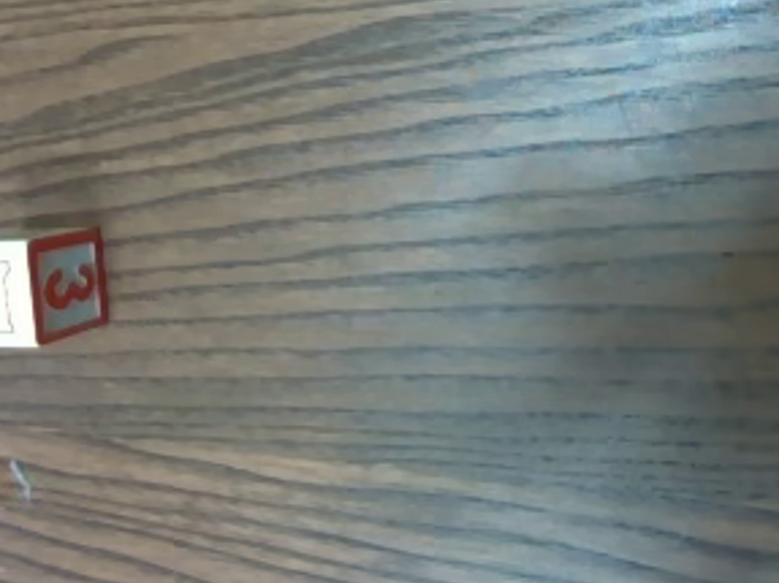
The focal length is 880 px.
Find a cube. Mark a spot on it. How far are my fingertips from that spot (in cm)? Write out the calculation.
Where the fingertips would meet: at (424, 485), depth ≈ 9.5 cm
Cube: at (28, 286), depth ≈ 23.4 cm
Forward = object depth − fingertip depth = 23.4 − 9.5 = 13.9 cm
Right of the fingertips ≈ -10.6 cm
Down from the fingertips ≈ -0.2 cm
Total distance = √(forward² + right² + down²) = √(13.9² + (-10.6)² + (-0.2)²) = 17.5 cm
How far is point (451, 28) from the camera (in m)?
0.22
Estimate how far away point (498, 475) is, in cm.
22.7
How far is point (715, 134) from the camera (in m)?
0.20
